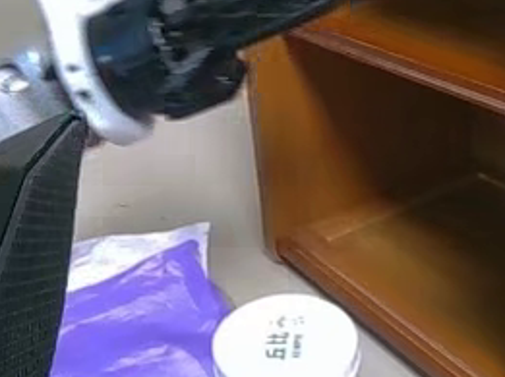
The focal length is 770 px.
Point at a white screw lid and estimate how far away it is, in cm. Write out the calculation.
Location: (289, 345)
Edges: (213, 358), (358, 358)
Apparent size = 358 − 213 = 145 px
Physical size ≈ 5.0 cm
Depth = focal length × physical size / apparent size = 770 × 5.0 / 145 = 26.6 cm
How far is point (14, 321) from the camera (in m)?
0.08
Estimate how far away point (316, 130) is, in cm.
44.7
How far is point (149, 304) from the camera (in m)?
0.34
